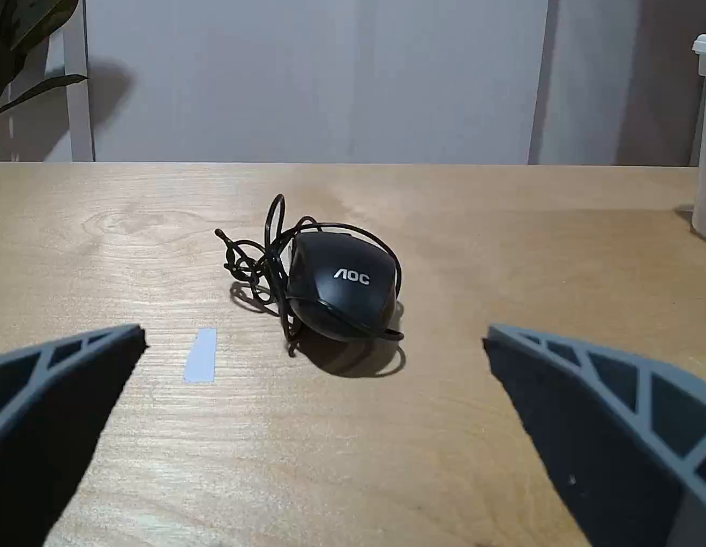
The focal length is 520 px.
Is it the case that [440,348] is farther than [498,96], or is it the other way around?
[498,96]

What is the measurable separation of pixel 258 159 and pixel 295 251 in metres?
1.35

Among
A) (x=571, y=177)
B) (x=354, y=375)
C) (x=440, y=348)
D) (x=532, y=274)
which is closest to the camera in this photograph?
(x=354, y=375)

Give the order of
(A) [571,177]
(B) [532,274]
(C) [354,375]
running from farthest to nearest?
(A) [571,177], (B) [532,274], (C) [354,375]

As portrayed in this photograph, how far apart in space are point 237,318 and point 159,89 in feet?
4.42

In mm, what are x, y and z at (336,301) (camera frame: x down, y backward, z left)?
(14, -242, 7)

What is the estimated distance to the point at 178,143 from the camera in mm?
1492

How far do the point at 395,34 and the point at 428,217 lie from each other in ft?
3.38

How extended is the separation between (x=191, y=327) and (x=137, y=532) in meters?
0.12

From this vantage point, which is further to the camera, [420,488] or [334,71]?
[334,71]

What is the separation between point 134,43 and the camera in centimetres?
134.8

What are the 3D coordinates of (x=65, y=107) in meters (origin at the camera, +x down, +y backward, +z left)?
(-0.413, -1.233, 0.745)

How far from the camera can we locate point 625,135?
1.77 metres

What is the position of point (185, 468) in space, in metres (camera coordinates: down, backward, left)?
(0.073, -0.195, 0.061)

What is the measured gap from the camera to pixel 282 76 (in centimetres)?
145.5

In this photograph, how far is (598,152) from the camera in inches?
70.15

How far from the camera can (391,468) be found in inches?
8.00

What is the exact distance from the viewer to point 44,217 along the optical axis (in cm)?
39.8

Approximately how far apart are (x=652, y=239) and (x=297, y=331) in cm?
31.7

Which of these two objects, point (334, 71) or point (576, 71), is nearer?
point (334, 71)

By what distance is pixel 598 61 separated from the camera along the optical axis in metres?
1.64

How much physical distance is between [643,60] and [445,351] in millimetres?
1850

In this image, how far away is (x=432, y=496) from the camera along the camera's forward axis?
0.19 metres
